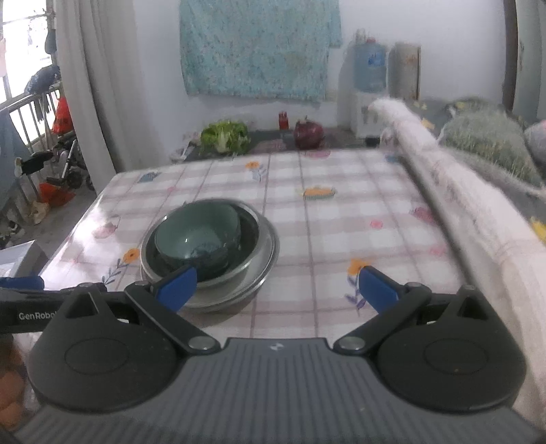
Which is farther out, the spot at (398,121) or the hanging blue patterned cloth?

hanging blue patterned cloth

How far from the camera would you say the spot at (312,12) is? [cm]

159.1

